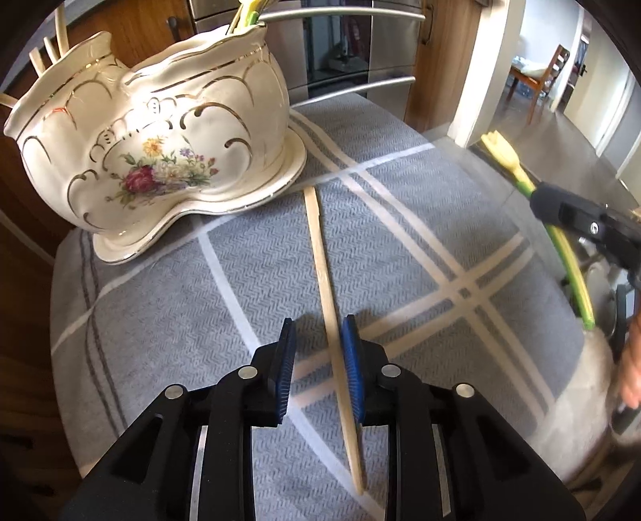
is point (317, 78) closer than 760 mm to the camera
yep
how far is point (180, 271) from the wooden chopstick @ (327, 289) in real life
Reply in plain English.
The real-world distance between the wooden chopstick @ (327, 289) and point (180, 271) is approximately 100 mm.
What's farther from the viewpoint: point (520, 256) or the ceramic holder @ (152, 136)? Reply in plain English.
Seen from the camera, of point (520, 256) and the ceramic holder @ (152, 136) the further one is point (520, 256).
